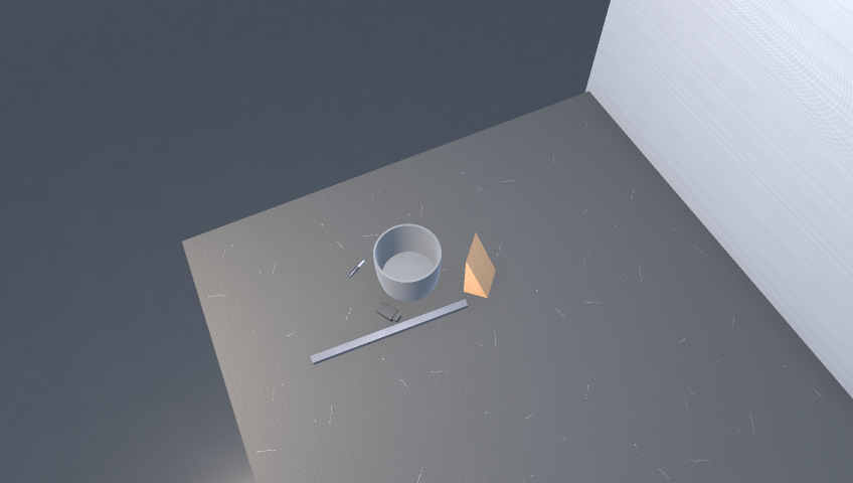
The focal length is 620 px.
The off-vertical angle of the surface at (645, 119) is 0 degrees.
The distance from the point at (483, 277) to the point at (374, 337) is 21.6 cm.
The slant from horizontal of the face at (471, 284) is 90 degrees.
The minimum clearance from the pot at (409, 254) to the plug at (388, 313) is 1.8 cm.
